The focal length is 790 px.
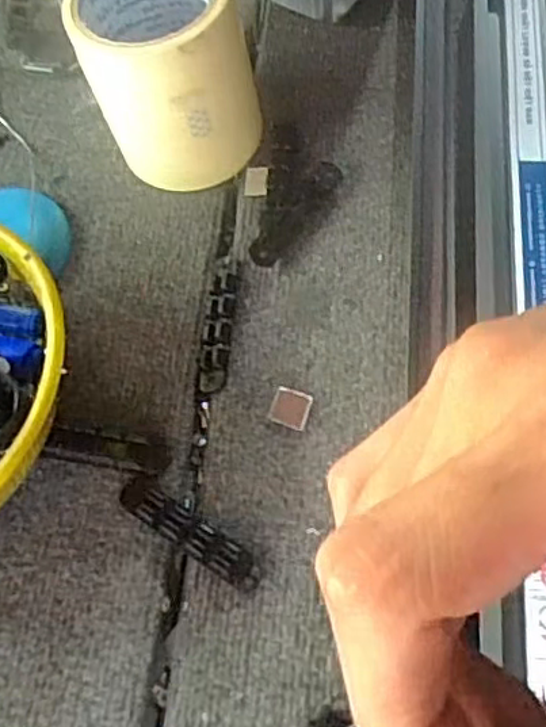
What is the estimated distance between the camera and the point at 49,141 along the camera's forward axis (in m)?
0.511

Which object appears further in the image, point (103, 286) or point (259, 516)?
point (103, 286)

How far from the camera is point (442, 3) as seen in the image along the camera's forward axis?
0.539 m

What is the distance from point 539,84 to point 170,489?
1.078 feet

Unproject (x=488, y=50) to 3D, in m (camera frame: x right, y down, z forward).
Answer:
(0.144, -0.208, 0.504)

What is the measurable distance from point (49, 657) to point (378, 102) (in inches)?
14.48

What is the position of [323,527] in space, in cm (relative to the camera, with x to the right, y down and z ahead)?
(2.5, 7.9, 40.6)

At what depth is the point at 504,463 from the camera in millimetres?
127

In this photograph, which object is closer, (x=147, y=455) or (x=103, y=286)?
(x=147, y=455)

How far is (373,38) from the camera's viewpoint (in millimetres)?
528

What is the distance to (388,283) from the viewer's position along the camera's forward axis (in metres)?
0.454

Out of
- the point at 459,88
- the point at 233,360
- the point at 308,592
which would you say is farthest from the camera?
the point at 459,88

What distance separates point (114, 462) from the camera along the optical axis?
42.2 centimetres

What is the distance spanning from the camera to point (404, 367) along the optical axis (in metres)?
0.436

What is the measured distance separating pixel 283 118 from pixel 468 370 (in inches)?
14.87

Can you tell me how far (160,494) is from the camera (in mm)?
415

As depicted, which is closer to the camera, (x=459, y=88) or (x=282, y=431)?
(x=282, y=431)

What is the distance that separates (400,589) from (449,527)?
12 mm

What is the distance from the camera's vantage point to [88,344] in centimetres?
45.3

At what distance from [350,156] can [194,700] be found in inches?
12.22

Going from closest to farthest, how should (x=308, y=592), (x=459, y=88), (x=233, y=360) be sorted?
(x=308, y=592) → (x=233, y=360) → (x=459, y=88)

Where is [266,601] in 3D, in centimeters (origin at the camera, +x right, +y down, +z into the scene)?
(-0.3, 11.1, 39.5)

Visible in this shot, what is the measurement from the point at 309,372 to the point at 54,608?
6.70 inches
